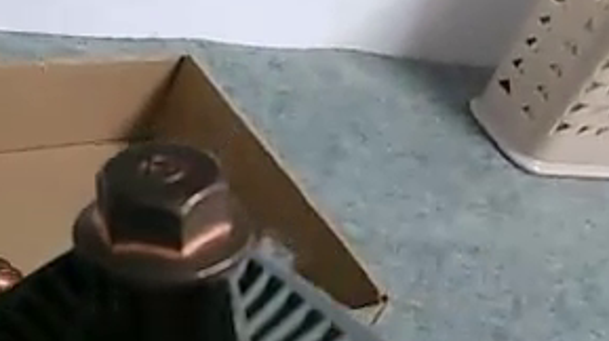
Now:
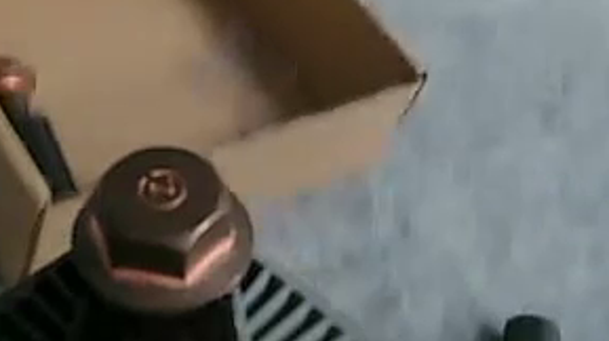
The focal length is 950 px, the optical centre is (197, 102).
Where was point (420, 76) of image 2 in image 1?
[381, 299]
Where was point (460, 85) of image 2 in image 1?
[419, 307]
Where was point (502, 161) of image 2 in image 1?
out of view
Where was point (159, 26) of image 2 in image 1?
hidden
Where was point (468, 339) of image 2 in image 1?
out of view
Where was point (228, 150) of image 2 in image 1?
out of view
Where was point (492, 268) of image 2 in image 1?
out of view
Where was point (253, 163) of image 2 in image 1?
out of view
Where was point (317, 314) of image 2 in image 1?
on the gripper
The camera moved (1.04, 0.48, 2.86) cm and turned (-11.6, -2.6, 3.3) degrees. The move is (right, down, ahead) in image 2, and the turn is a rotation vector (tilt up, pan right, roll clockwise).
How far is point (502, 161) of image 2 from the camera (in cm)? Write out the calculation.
Match in image 1: out of view, so can't triangulate
Depth by eye ≈ 38.7 cm
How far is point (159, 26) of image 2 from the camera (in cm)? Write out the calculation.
Match in image 1: hidden, so can't triangulate
Depth by eye ≈ 38.1 cm
